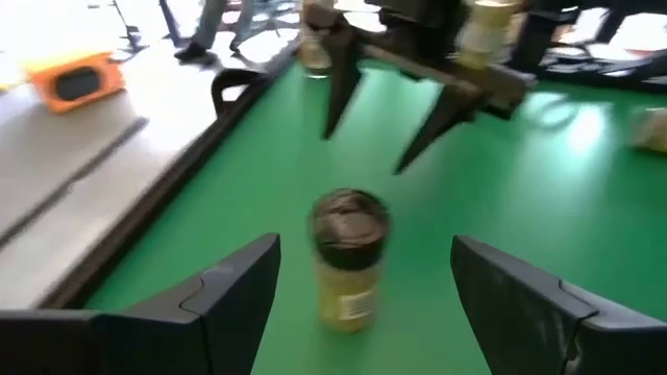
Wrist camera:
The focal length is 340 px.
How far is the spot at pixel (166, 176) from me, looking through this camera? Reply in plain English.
About 32.7 cm from the camera.
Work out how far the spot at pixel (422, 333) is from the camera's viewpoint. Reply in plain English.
Somewhere near 23.8 cm.
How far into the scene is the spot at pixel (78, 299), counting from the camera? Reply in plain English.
Roughly 24.7 cm.
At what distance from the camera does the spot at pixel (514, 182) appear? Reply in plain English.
The camera is 34.5 cm from the spot at pixel (514, 182).
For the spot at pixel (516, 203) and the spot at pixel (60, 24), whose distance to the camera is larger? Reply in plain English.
It's the spot at pixel (60, 24).
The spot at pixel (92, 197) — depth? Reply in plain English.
About 145.9 cm from the camera.
